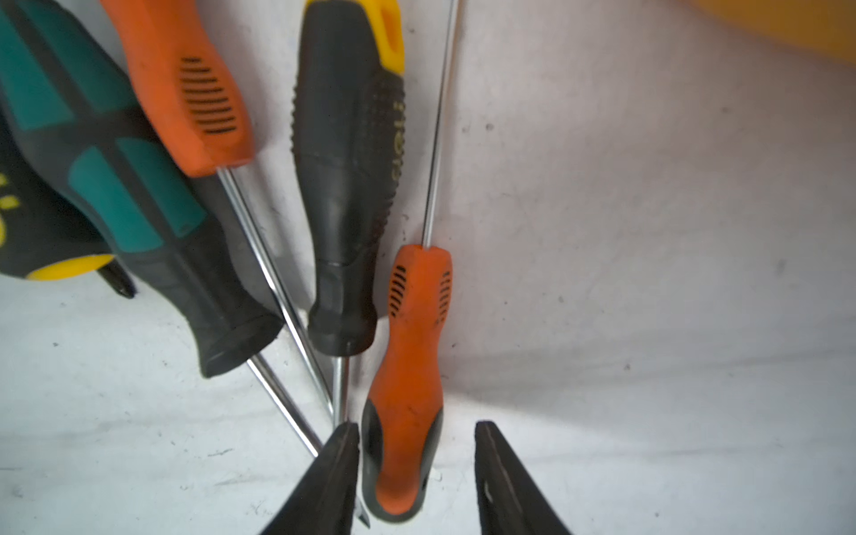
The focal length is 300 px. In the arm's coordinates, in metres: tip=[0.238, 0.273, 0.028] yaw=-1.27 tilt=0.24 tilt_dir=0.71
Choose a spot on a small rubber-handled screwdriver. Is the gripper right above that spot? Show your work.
Small rubber-handled screwdriver: pixel (407, 393)
Going straight down, the gripper lands at: (419, 438)
Offset right in the image ≈ -0.003 m
Offset up in the image ≈ 0.019 m
Image right, in the arm's axes = (cos(yaw), sin(yaw)) = (cos(-1.27), sin(-1.27)) = (0.296, -0.955)
Image up, in the arm's axes = (-sin(yaw), cos(yaw)) = (0.955, 0.296)
Move = offset right × image right + offset up × image up = -0.003 × (0.296, -0.955) + 0.019 × (0.955, 0.296) = (0.017, 0.008) m
Goal = tip + move = (0.238, 0.273) + (0.017, 0.008) = (0.255, 0.281) m
Length of the move = √(0.017² + 0.008²) = 0.019 m
Lined up (within 0.02 m)? 0.019 < 0.02, so yes
